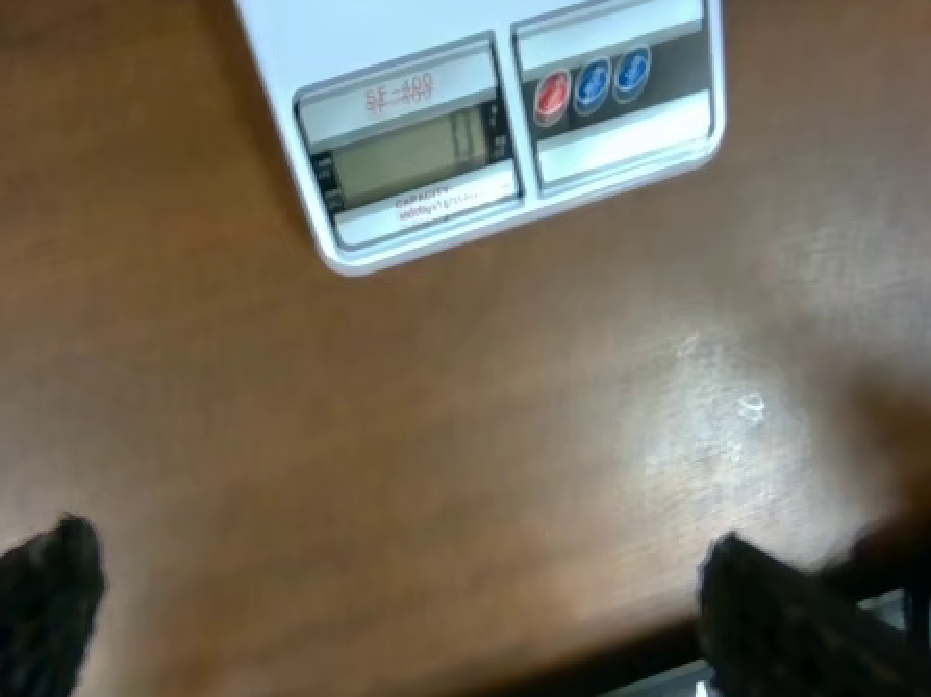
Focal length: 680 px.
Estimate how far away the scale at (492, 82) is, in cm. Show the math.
True size ~ 15.8 cm
Edges: (273, 114), (725, 114)
Apparent size = 725 - 273 = 452 px
Distance from the camera = focal length * true size / apparent size = 680 * 15.8 / 452 = 23.8 cm
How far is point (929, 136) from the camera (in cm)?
27.3
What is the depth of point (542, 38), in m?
0.22
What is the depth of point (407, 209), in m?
0.23
